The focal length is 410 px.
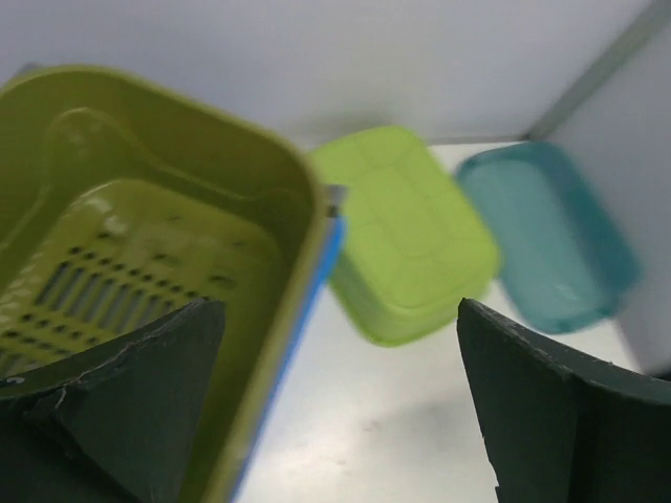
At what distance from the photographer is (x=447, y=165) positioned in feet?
2.628

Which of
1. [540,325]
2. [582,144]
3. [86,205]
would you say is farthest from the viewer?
[582,144]

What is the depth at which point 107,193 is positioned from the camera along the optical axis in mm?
448

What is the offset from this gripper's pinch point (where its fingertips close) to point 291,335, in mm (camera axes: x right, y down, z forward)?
(-33, 41, 156)

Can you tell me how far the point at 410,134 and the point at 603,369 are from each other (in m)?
0.665

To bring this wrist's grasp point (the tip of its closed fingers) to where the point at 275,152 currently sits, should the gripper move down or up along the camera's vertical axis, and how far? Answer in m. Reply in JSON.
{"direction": "up", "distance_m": 0.111}

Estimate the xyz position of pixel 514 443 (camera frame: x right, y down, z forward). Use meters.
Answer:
(0.043, 0.046, 0.099)

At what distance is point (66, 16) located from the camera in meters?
0.447

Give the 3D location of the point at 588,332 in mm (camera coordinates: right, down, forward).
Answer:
(447, 136, 719)

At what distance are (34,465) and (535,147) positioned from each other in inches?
35.91

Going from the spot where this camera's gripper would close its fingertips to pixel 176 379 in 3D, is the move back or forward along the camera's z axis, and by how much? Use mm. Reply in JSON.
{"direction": "back", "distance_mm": 38}

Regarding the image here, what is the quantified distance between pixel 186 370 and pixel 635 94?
858 mm

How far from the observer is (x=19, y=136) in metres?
0.344

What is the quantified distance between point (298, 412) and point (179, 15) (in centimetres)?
51.6

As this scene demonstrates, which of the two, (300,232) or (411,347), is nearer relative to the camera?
(300,232)

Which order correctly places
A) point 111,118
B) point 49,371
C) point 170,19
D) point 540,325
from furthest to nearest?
point 540,325, point 170,19, point 111,118, point 49,371

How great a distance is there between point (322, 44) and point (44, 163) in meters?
0.372

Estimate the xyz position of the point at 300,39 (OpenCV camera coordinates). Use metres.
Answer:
(-0.048, -0.289, 0.545)

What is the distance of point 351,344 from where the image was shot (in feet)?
1.997

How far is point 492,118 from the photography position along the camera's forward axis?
81.9 centimetres

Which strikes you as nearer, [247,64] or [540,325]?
[247,64]

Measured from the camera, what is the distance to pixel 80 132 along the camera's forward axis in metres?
0.389

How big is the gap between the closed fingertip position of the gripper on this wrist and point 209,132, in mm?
291

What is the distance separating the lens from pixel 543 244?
2.439ft

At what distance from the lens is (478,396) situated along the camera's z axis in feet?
0.408

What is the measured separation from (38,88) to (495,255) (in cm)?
59.8

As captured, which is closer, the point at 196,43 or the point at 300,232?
the point at 300,232
